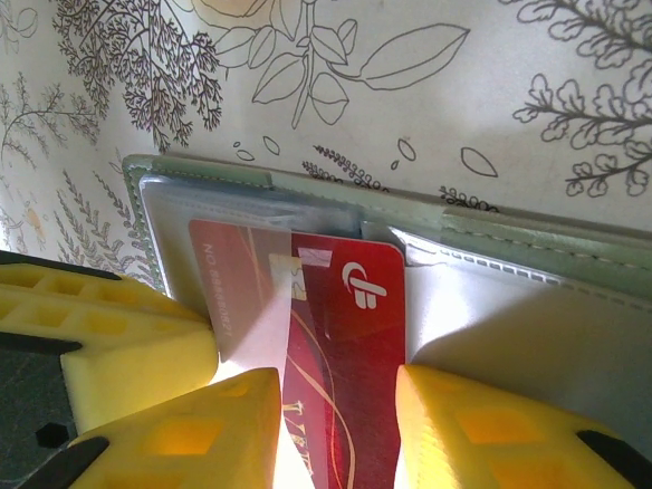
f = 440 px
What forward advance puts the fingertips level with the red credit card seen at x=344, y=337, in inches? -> ~0.3 in.
